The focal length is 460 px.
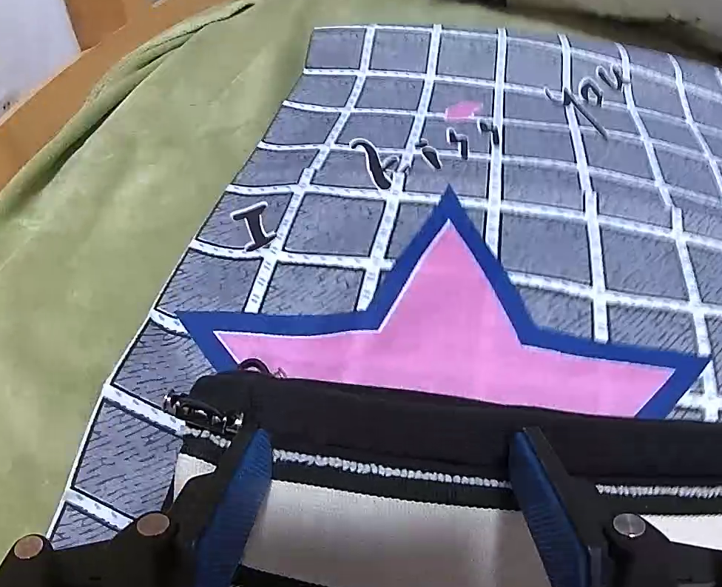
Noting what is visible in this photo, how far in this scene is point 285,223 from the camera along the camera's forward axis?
0.626 feet

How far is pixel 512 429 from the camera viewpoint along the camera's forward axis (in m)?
0.107

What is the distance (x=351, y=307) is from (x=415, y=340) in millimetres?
26

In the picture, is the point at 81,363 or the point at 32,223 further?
the point at 32,223

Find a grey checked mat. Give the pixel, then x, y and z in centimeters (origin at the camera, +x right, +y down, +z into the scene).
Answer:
[619, 190], at (11.9, -5.0, 18.4)

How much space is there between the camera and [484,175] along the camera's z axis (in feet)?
0.649

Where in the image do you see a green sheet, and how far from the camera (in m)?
(27, 264), 0.201 m

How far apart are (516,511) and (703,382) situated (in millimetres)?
87

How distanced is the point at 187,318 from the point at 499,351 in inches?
4.45

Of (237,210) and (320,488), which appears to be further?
(237,210)

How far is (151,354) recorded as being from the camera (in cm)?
15.4

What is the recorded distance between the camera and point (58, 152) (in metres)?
0.258

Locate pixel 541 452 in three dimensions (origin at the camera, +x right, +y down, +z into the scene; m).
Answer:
(0.041, 0.036, 0.093)

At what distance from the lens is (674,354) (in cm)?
13.1

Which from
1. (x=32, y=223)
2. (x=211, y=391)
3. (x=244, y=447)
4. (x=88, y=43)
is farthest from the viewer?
(x=88, y=43)

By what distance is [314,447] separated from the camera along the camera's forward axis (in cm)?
11.1

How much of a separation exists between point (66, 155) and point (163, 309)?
7.69 inches

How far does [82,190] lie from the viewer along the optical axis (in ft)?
0.774

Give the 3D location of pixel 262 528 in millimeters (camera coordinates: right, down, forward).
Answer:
(-26, 59, 102)
